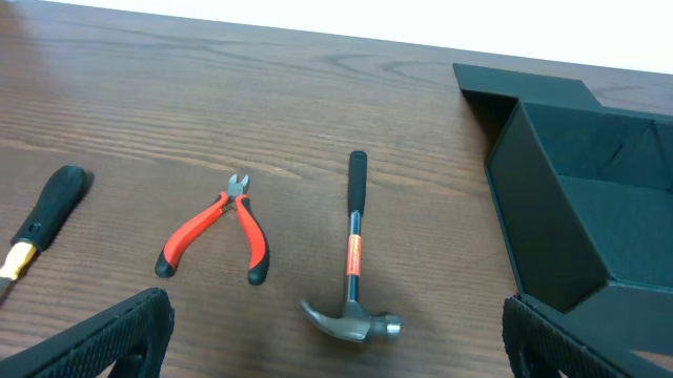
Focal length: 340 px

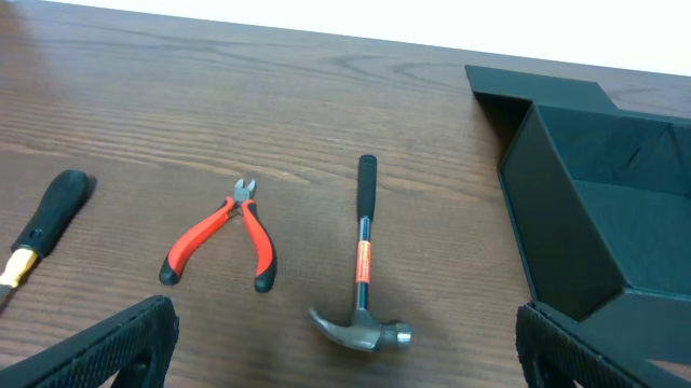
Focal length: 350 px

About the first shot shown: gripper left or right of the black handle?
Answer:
Right.
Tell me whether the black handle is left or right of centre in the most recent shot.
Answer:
Left.
